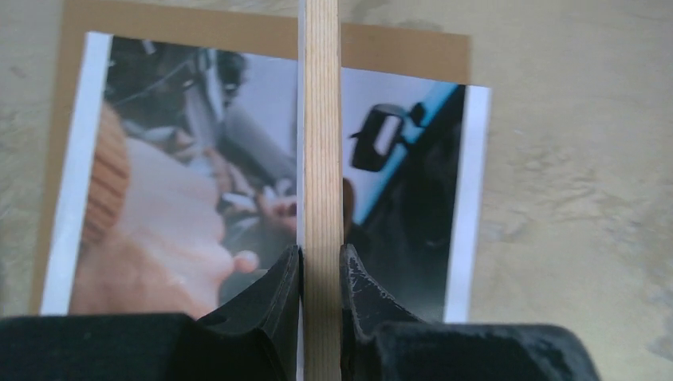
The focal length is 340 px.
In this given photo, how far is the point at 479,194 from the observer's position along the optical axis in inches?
10.17

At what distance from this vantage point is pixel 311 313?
0.124 meters

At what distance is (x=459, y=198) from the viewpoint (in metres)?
0.257

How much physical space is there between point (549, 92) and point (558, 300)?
16.4 cm

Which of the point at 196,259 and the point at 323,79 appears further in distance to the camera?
the point at 196,259

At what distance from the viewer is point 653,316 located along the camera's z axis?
0.264 metres

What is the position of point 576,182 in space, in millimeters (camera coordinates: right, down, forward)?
(191, -6, 267)

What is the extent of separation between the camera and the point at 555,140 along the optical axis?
0.268 metres

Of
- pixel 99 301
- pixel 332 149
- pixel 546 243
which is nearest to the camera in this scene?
pixel 332 149

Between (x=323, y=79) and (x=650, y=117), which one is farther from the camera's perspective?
(x=650, y=117)

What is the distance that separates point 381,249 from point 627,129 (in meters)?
0.224

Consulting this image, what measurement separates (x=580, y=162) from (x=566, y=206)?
0.038 meters

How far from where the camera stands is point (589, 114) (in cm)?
27.1

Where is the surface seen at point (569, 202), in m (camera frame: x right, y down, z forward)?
(0.184, 0.010, 0.266)

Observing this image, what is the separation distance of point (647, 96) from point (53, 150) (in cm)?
46.0

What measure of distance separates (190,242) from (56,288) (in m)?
0.095

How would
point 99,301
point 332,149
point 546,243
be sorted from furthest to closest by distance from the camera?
1. point 546,243
2. point 99,301
3. point 332,149

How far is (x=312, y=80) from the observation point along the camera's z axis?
5.61 inches

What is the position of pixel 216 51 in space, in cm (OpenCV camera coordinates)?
(-8.8, -10.2, 25.3)

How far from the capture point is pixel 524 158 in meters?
0.265

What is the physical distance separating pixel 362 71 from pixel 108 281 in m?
0.237

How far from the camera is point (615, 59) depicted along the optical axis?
0.275 meters
